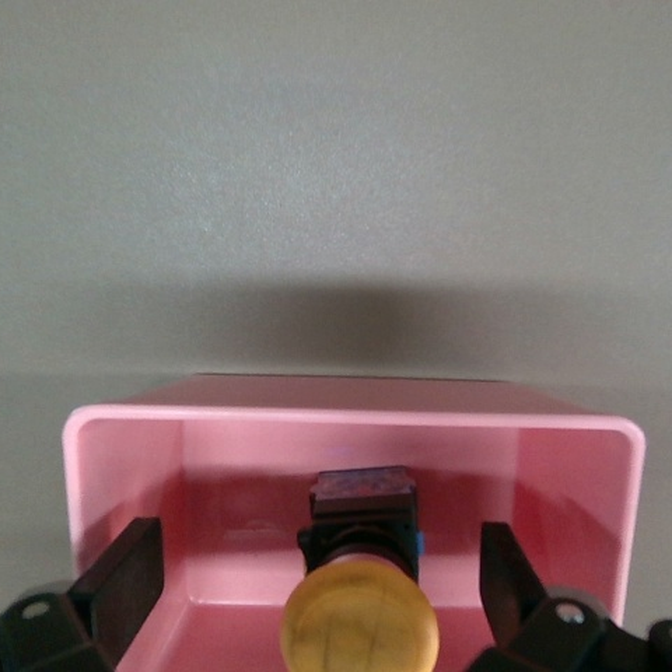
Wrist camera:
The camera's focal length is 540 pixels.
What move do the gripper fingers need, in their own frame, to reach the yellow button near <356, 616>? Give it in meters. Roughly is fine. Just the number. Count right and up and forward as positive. +0.01, +0.00, -0.04
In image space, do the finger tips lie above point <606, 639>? yes
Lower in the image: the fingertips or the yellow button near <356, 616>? the yellow button near <356, 616>
